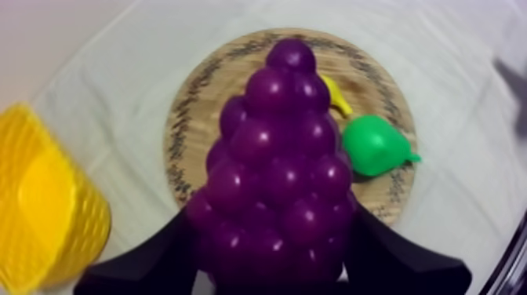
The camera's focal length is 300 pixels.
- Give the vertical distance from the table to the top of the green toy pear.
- 6.3 centimeters
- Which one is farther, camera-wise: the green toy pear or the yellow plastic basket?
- the yellow plastic basket
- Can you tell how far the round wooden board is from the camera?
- 39.2 centimeters
